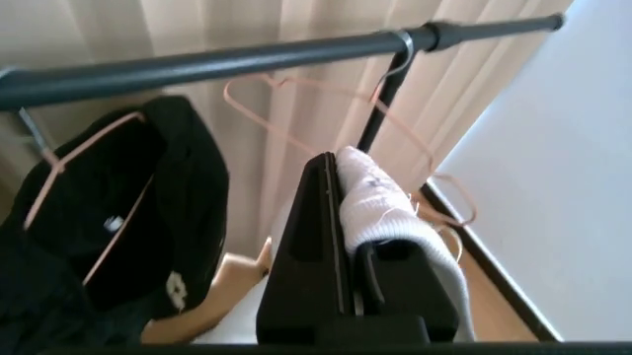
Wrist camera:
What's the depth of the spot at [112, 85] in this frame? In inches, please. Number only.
9.2
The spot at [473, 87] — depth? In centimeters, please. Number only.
114.2
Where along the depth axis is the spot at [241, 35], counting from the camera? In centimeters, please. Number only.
55.7
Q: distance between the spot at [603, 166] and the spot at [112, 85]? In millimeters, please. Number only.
1380
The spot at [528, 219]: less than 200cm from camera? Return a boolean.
true
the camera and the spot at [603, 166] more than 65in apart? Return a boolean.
false
